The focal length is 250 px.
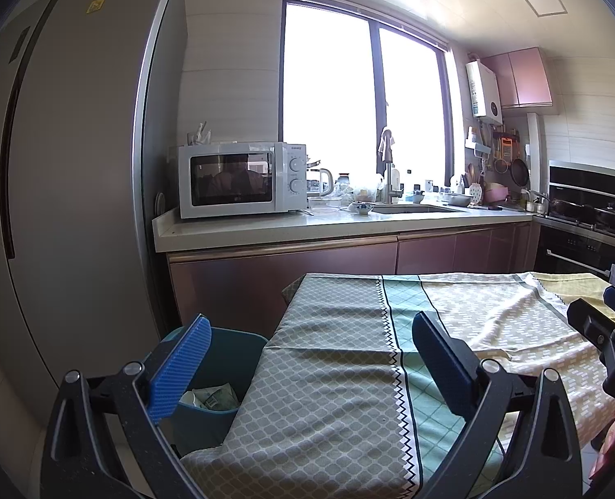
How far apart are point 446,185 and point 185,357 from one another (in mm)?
2137

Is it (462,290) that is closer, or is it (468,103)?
(462,290)

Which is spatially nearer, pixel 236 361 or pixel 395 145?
pixel 236 361

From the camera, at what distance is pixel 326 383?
0.811 ft

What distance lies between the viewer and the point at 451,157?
1716 millimetres

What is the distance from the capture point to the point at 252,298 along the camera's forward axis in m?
0.69

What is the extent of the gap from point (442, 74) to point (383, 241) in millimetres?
1840

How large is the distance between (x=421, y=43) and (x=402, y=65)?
14.88 inches

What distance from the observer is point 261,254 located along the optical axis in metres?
0.67

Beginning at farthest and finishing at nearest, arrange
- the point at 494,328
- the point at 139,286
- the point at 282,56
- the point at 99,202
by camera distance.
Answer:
1. the point at 282,56
2. the point at 139,286
3. the point at 99,202
4. the point at 494,328

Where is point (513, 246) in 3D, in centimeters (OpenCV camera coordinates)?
(134.6, -1.0, 123.6)

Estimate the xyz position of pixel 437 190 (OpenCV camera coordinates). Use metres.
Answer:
(0.959, -0.430, 1.647)

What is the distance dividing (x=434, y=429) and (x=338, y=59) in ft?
5.70

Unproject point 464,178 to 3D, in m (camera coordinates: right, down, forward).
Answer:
(1.208, -0.537, 1.606)

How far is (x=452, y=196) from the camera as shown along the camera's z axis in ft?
4.74

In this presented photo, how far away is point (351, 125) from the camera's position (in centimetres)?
138.4

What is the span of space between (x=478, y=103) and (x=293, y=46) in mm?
1527

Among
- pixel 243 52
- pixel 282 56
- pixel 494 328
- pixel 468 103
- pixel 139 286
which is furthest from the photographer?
pixel 468 103

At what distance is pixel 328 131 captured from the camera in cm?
134.6

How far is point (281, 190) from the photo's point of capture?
82.8cm

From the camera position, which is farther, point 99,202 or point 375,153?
point 375,153

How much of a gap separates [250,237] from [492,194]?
1.94m

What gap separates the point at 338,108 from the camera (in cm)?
133.3
